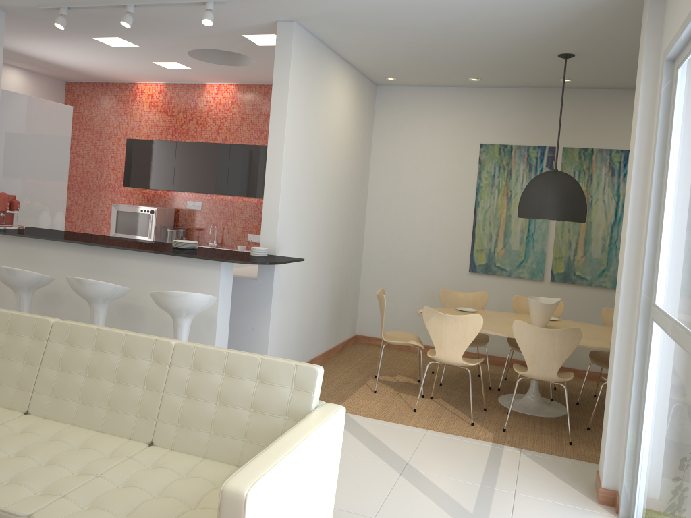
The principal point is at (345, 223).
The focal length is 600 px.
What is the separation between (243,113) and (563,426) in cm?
537

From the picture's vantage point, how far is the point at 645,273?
3.42 metres

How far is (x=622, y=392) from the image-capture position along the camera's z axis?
360 cm

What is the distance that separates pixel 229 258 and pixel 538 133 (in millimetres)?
4001

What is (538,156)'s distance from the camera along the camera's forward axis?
6711 millimetres

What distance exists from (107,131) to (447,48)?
214 inches

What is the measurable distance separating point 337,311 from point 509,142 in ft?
8.99

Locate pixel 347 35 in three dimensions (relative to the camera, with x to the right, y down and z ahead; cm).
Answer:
(2, -168, 533)

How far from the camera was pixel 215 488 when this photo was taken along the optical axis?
253 centimetres

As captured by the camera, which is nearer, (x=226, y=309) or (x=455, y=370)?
(x=226, y=309)

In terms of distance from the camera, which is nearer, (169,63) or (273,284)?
(273,284)

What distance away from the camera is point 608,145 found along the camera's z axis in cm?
649

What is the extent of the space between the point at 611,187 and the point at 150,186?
571 centimetres

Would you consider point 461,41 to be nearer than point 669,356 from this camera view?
No

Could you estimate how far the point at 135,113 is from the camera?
852 centimetres

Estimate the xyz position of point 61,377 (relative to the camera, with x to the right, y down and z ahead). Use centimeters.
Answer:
(-149, 81, 314)

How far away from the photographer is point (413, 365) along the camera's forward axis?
6569mm

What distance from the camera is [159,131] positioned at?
8.39 meters

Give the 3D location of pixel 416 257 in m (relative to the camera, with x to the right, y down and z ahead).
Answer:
(0.85, 0.40, 7.19)

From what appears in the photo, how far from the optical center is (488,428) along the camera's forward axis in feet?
15.7

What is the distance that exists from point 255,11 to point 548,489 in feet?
13.5

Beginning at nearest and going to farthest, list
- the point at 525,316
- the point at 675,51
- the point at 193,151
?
1. the point at 675,51
2. the point at 525,316
3. the point at 193,151

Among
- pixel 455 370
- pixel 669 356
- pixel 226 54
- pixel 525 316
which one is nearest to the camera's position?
pixel 669 356
